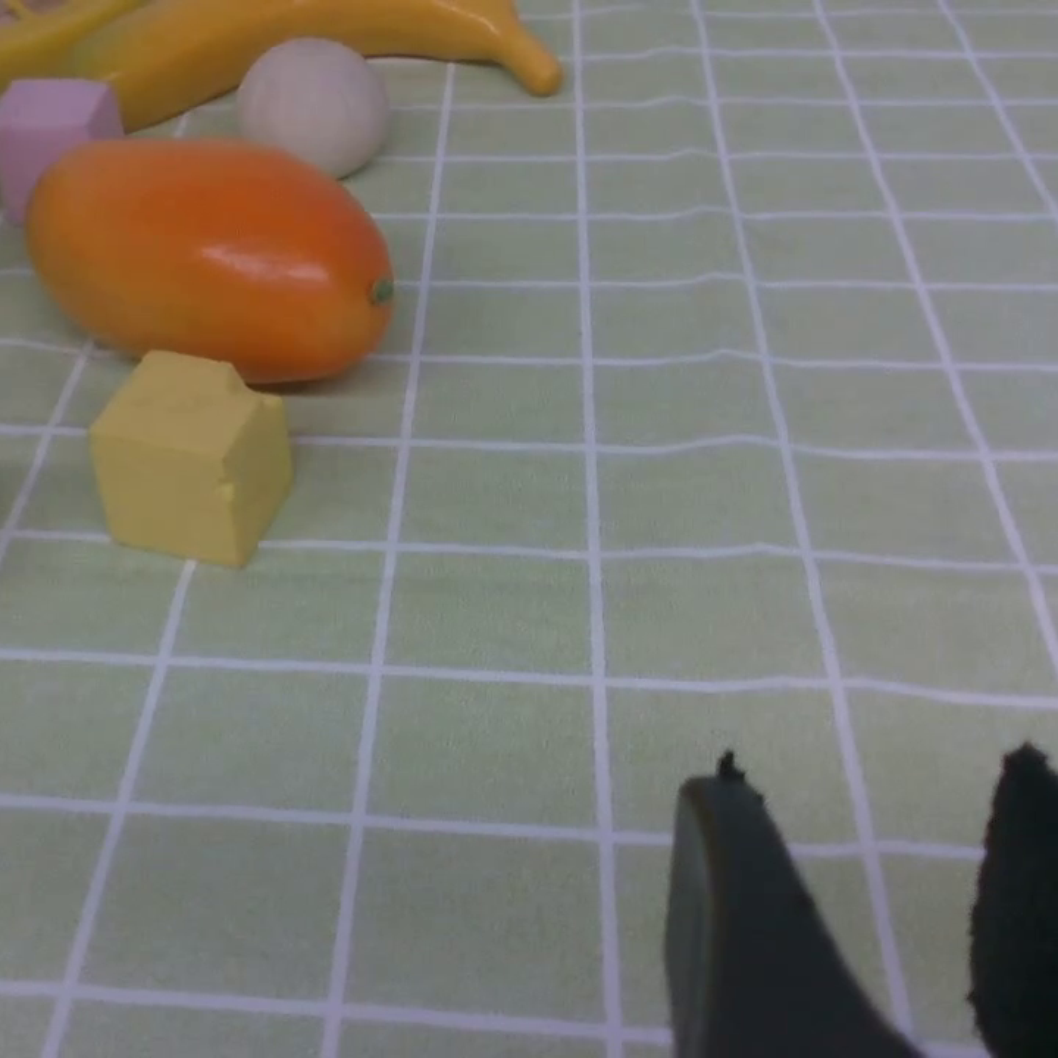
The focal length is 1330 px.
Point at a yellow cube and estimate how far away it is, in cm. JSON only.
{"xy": [191, 457], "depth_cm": 29.9}
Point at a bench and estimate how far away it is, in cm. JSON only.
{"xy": [700, 441], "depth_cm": 34.3}
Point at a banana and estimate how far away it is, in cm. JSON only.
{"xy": [224, 50], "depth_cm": 49.4}
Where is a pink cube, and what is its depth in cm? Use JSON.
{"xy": [50, 127], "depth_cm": 41.9}
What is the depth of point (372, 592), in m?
0.31
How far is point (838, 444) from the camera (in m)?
0.34
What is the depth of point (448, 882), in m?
0.25
